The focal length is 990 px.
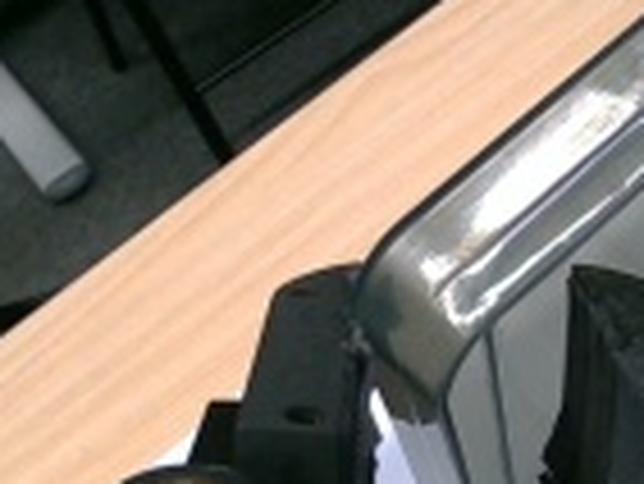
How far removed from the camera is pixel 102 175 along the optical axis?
138.5cm

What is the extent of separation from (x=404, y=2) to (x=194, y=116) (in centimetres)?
44.2

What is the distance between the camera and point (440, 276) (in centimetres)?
9.9

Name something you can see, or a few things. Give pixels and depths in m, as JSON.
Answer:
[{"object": "table", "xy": [189, 262], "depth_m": 0.352}]

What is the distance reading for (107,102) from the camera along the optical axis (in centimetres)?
147.9

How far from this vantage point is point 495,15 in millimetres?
386

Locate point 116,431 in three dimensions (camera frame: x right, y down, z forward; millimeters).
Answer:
(-65, 61, 317)

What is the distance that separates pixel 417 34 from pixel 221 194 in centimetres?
9.9

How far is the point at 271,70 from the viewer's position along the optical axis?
1.417 metres

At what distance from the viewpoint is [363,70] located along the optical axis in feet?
1.272

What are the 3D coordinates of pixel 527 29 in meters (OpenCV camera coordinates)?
(0.078, -0.079, 0.376)

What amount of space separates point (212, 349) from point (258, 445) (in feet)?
0.814

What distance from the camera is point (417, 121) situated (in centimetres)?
36.3

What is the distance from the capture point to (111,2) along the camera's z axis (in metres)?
1.626
